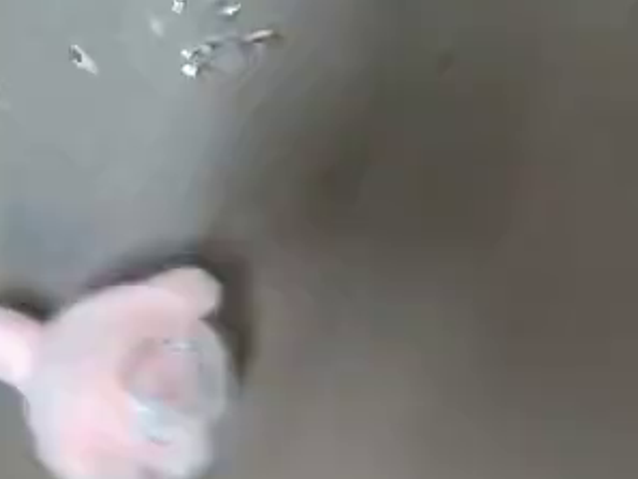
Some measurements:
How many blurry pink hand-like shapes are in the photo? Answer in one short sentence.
There is one blurry pink hand-like shape.
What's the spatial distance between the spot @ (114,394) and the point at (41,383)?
36 mm
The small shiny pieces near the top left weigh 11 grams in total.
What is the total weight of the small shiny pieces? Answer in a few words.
11 grams
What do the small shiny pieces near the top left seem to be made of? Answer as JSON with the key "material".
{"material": "metal"}
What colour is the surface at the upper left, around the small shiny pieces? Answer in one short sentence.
The surface there is grey.
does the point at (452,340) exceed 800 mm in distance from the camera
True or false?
False
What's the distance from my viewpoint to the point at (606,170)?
350 mm
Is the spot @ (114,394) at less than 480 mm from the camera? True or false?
True
